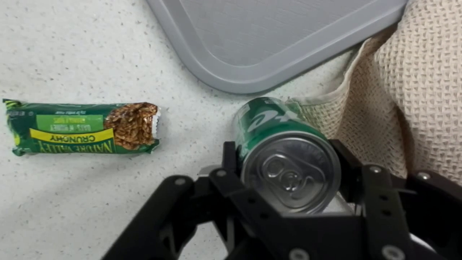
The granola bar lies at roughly 211 millimetres from the camera.
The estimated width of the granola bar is 40 millimetres.
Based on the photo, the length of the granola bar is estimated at 119 millimetres.
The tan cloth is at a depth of 160 millimetres.
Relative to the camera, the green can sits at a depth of 142 millimetres.
